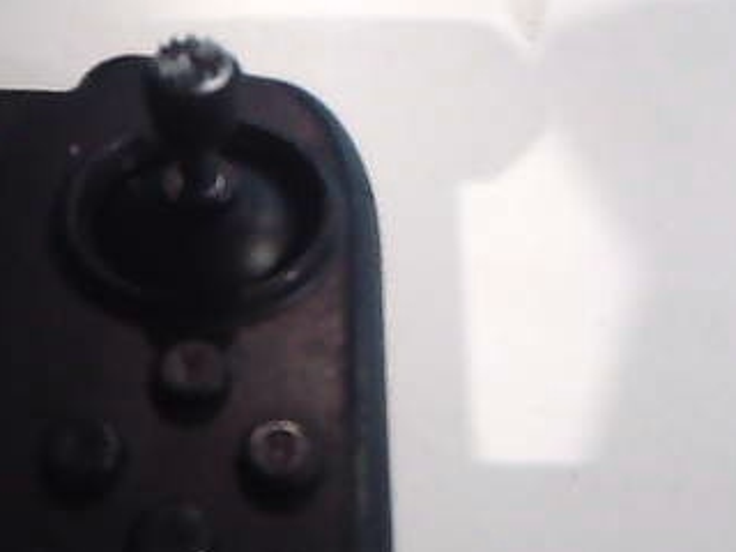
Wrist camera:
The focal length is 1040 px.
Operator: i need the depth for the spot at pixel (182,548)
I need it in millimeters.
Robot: Around 80 millimeters.
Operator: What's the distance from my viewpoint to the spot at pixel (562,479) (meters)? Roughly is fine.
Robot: Roughly 0.14 meters.
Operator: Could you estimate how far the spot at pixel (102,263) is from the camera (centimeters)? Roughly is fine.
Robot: 10 centimeters or so.
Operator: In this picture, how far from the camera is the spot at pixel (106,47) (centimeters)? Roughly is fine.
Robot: It's 18 centimeters away.
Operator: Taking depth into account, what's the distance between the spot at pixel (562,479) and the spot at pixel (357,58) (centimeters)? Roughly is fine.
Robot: Best guess: 8 centimeters.
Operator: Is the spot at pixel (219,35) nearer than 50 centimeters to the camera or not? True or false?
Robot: true
